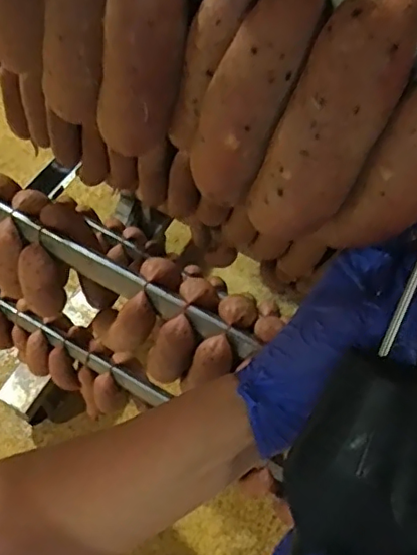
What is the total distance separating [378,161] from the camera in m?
0.226

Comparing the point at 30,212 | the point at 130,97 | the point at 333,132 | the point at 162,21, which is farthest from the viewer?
the point at 30,212

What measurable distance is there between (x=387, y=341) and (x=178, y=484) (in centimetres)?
13.1

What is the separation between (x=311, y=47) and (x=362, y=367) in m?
0.132

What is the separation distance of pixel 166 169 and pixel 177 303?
0.633 feet

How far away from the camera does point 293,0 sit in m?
0.213

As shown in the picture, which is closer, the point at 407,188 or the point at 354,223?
the point at 407,188

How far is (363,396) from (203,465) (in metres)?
0.095

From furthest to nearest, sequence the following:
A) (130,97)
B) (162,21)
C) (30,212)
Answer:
(30,212)
(130,97)
(162,21)

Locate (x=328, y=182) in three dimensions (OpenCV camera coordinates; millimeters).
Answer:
(47, -38, 227)

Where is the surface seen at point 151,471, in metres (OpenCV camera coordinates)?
(-0.029, 0.099, 0.294)

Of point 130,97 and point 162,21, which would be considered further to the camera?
point 130,97

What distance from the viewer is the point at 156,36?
0.800ft

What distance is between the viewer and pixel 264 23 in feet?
0.706

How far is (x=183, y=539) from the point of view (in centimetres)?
125.6

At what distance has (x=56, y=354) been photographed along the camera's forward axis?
0.830 m

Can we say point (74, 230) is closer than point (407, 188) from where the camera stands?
No

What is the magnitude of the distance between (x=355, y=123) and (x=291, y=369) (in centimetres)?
12.5

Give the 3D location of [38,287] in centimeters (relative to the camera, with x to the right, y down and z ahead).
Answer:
(-15.9, 1.0, 54.2)

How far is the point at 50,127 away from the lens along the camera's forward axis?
2.273 feet

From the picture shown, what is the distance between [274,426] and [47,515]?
0.400 ft

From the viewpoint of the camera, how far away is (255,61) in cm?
21.8

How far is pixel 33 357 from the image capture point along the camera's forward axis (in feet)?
2.760
